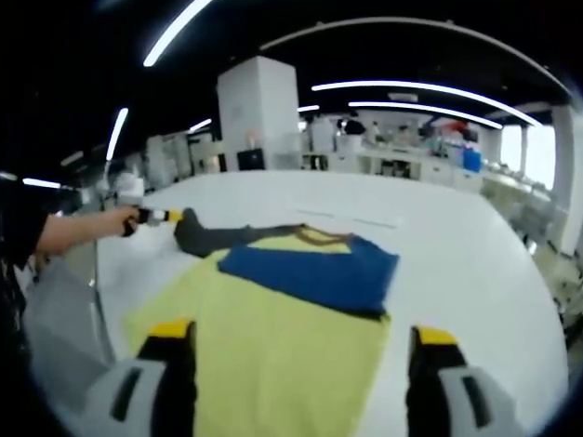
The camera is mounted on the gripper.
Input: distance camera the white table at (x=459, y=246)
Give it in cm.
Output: Maybe 31.5 centimeters.
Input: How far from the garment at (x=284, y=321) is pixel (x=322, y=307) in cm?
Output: About 5.5 centimeters.
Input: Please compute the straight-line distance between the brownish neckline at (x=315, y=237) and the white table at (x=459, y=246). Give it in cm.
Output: Close to 34.1 centimeters.
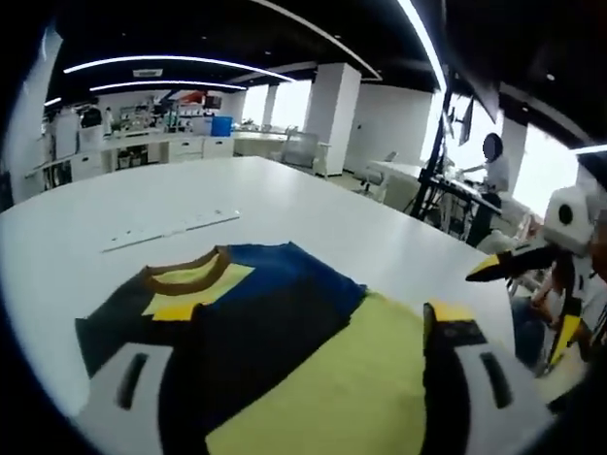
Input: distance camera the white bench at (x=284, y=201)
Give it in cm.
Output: Maybe 52.9 centimeters.
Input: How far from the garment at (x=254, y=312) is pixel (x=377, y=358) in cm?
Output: About 14.0 centimeters.
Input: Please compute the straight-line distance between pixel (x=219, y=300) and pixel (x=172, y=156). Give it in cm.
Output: Close to 217.6 centimeters.
